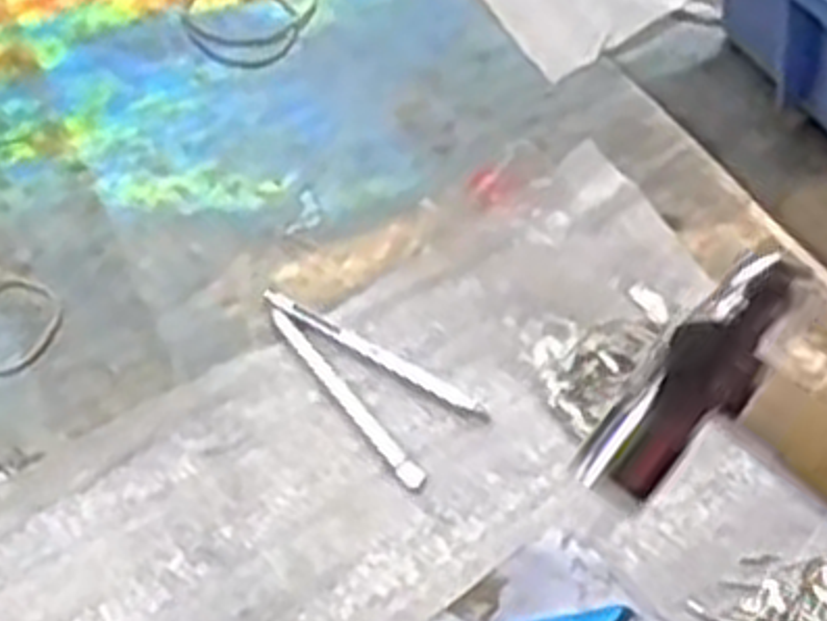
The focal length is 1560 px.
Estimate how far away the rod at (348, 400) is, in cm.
52.6
